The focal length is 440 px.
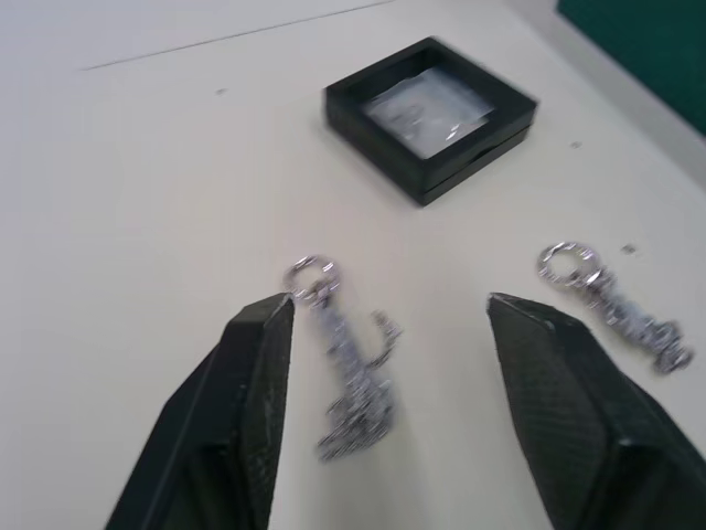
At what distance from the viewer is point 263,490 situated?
0.067 m

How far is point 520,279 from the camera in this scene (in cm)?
16.2

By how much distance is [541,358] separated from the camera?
0.074 m

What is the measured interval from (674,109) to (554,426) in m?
0.214

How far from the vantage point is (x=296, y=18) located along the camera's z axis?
0.869ft

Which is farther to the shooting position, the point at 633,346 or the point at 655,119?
the point at 655,119

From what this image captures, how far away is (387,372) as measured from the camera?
0.143m

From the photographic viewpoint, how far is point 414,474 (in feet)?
0.414

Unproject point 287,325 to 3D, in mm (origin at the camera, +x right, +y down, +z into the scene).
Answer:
(-14, 13, 94)

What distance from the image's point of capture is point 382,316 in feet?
0.501

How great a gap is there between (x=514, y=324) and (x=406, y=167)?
3.93 inches

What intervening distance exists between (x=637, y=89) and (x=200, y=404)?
25.7 centimetres

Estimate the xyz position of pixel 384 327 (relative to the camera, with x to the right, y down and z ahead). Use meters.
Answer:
(0.011, 0.022, 0.151)

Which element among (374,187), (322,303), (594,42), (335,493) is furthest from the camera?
(594,42)

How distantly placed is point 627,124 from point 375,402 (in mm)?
185

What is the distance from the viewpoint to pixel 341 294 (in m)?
0.158

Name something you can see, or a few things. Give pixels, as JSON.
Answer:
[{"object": "chain", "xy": [350, 374]}]

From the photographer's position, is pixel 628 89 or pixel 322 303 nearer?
pixel 322 303
